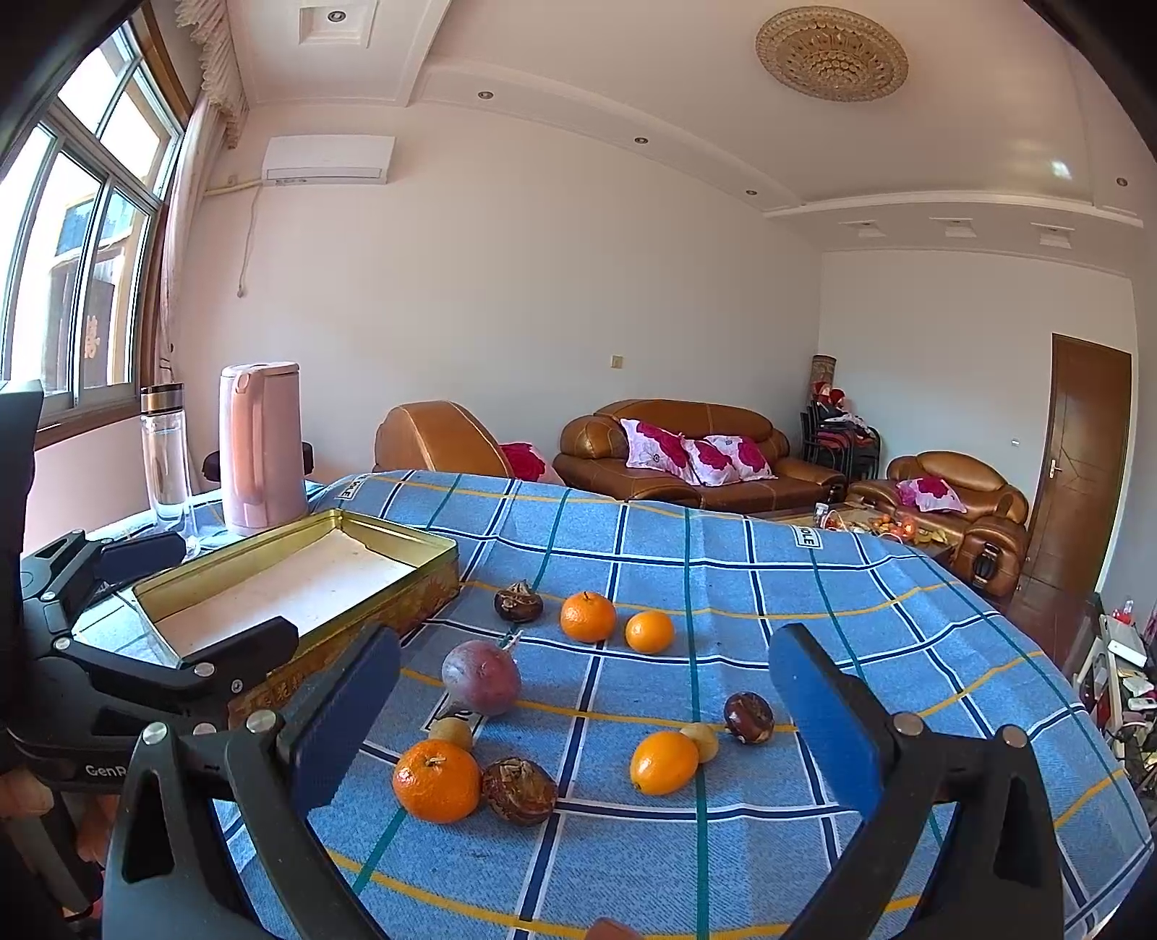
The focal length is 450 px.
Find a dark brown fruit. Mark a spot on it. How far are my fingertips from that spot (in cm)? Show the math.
Where the fingertips would meet: at (587, 620), depth ≈ 12.9 cm
Dark brown fruit: at (517, 601), depth ≈ 37.7 cm
Ahead = object depth − fingertip depth = 37.7 − 12.9 = 24.8 cm
Right of the fingertips ≈ -5.9 cm
Down from the fingertips ≈ 5.4 cm
Total distance = √(ahead² + right² + down²) = √(24.8² + (-5.9)² + 5.4²) = 26.1 cm
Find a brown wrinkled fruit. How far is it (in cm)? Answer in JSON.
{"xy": [520, 791], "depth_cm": 18.1}
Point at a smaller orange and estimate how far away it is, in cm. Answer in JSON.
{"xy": [650, 632], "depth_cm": 34.3}
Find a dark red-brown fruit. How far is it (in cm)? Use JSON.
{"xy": [748, 717], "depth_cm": 24.0}
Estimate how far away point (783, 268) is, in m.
3.581
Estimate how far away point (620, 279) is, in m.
2.878
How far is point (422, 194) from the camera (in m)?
2.092
